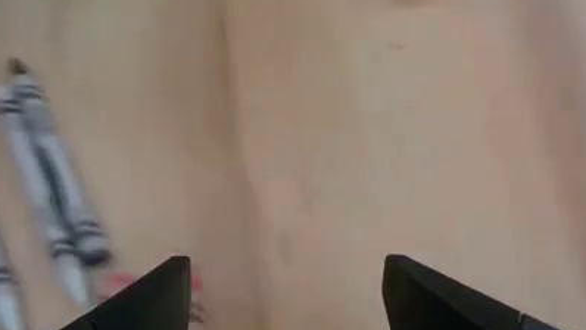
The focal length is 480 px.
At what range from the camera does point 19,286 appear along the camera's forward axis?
6.21 inches

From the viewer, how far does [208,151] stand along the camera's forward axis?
7.04 inches

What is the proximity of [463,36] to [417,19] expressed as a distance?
1.9 centimetres

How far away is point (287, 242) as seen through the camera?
0.553 ft

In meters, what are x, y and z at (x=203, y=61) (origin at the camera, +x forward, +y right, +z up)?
(0.192, -0.036, 0.042)

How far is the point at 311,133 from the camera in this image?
0.183 metres

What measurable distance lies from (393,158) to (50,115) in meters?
0.134

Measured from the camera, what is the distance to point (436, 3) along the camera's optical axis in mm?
206

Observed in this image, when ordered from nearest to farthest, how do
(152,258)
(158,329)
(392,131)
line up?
(158,329) < (152,258) < (392,131)

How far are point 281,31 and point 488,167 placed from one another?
9.5 cm

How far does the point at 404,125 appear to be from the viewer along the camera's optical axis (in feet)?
0.611

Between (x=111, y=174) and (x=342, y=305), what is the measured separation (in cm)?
9.7

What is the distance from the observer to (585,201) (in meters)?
0.179

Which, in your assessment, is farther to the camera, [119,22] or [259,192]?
[119,22]

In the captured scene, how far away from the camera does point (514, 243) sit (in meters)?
0.173

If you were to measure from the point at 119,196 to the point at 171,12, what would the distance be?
0.268ft

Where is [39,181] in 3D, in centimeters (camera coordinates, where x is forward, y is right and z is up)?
(17.1, -9.6, -0.6)

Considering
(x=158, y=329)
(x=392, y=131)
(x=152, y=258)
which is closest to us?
(x=158, y=329)

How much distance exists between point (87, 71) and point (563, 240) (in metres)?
0.189

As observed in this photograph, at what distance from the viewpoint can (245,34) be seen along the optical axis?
197 mm

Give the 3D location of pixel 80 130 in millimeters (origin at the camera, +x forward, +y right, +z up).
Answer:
(179, -83, 14)

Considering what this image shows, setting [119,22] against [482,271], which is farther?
[119,22]
